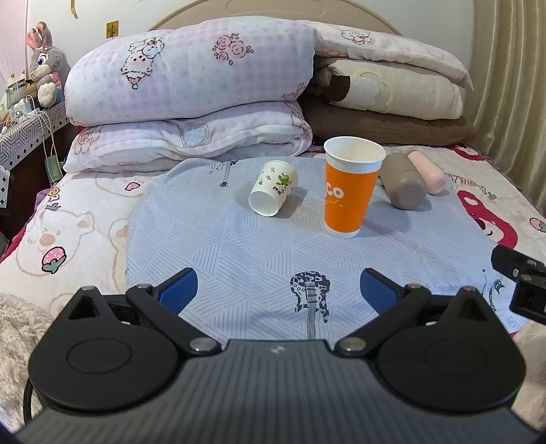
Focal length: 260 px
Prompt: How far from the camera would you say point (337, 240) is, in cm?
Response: 37.3 cm

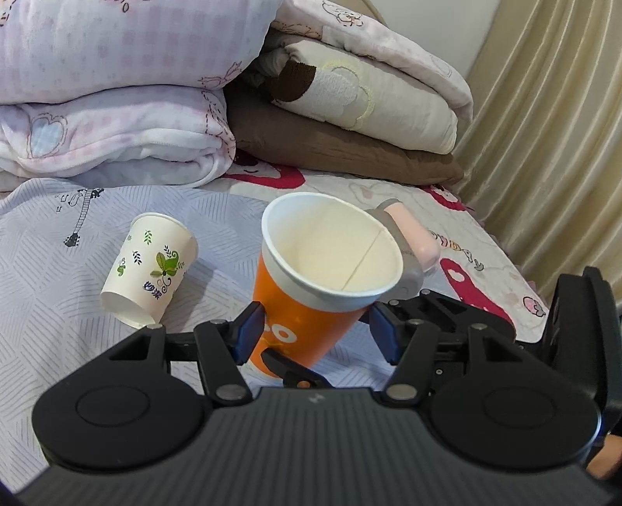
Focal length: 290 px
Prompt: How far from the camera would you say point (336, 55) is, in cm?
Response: 44.2 cm

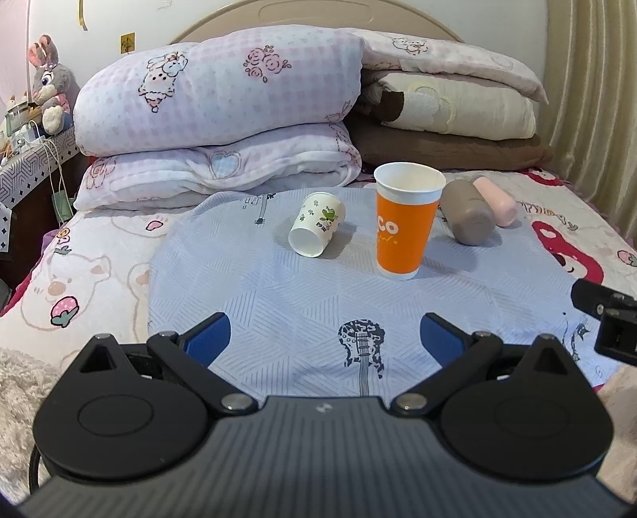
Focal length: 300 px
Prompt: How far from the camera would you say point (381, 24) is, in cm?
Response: 82.8 cm

